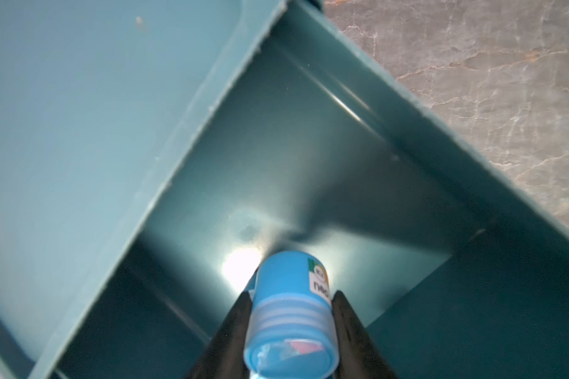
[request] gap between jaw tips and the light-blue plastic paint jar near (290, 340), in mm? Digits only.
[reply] 30
